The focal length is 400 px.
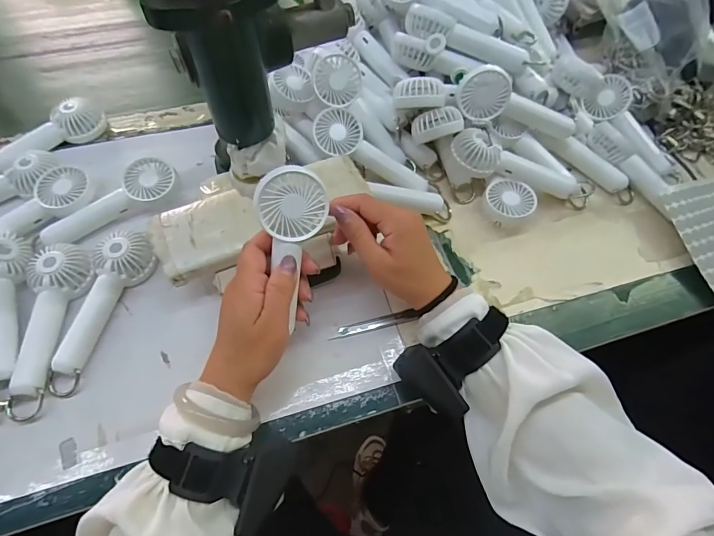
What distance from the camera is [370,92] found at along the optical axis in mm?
487

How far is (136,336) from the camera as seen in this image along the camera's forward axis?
38.6cm

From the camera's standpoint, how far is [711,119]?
1.725ft

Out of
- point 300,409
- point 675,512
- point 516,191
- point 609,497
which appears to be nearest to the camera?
point 675,512

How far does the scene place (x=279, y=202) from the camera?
309mm

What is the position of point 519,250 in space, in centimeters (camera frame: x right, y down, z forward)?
(18.5, -2.0, 45.8)

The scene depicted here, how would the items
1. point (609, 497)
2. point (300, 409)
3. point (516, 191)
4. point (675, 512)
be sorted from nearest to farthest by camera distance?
point (675, 512), point (609, 497), point (300, 409), point (516, 191)

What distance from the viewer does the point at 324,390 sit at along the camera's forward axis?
37.6 centimetres

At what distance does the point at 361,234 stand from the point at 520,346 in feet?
0.532

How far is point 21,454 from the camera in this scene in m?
0.340

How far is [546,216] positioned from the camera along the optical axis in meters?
0.478

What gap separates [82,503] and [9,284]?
215mm

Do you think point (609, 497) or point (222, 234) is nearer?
point (609, 497)

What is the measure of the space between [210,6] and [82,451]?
1.181ft

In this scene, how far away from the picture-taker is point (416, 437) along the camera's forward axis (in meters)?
0.510

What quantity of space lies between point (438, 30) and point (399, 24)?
84 millimetres

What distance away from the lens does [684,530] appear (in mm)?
251

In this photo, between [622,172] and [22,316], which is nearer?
[22,316]

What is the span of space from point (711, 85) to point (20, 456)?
0.870m

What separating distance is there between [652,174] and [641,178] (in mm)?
15

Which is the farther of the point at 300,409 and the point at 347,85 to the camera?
the point at 347,85

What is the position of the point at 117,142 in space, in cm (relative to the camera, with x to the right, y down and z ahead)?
(-30.1, -15.7, 50.2)

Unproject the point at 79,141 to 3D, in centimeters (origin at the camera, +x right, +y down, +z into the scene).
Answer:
(-34.1, -15.6, 49.1)
